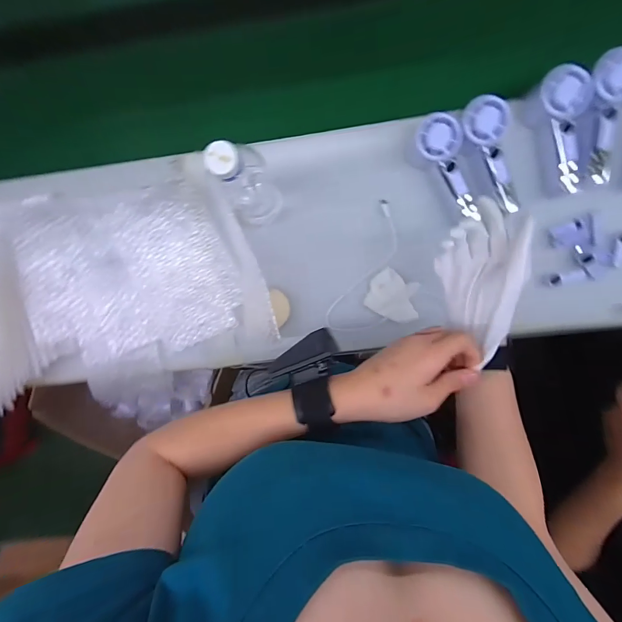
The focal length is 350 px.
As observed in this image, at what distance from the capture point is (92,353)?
0.541m

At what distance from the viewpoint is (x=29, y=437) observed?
1.470 meters

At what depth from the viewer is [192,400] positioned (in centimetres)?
100.0

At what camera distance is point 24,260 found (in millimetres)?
508

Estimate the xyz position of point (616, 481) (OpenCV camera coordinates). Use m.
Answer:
(0.413, 0.232, 0.497)

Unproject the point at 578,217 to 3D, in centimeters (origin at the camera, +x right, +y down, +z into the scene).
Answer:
(37.9, -13.3, 52.0)

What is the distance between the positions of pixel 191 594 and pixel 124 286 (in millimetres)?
473

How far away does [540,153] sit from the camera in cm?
49.4

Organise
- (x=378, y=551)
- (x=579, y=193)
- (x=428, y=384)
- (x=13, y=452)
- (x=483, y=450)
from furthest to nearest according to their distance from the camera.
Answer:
1. (x=13, y=452)
2. (x=579, y=193)
3. (x=483, y=450)
4. (x=428, y=384)
5. (x=378, y=551)

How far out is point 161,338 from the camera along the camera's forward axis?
0.544 meters

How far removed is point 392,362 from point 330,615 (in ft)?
0.630

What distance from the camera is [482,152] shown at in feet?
1.572

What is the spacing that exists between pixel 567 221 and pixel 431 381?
38.9 cm

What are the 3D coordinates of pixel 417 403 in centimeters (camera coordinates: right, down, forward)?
(8.8, 7.7, 29.7)

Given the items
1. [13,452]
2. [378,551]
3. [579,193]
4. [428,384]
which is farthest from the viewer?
[13,452]

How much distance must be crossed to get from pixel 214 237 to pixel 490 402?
1.371 ft

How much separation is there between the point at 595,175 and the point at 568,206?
0.047m

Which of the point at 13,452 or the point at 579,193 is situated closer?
the point at 579,193

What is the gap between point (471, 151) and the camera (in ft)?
1.618

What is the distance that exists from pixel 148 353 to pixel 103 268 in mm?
151

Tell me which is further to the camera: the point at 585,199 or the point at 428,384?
the point at 585,199

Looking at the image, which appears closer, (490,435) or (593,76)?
(490,435)

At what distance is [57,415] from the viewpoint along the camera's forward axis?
964 millimetres
